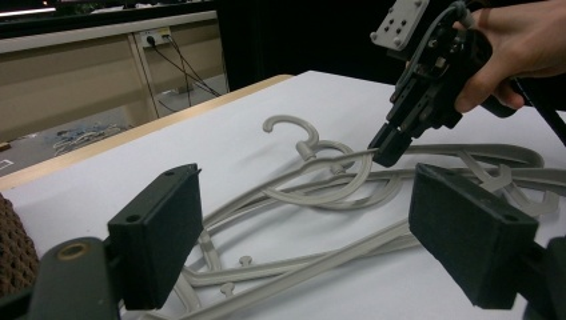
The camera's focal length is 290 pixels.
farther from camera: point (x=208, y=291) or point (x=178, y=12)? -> Point (x=178, y=12)
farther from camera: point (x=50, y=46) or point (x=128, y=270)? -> Point (x=50, y=46)
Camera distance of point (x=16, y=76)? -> 1.2 meters
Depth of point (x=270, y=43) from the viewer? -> 1.4 meters
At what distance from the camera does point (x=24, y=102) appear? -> 1.3 meters
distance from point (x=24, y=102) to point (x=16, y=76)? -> 0.1 meters
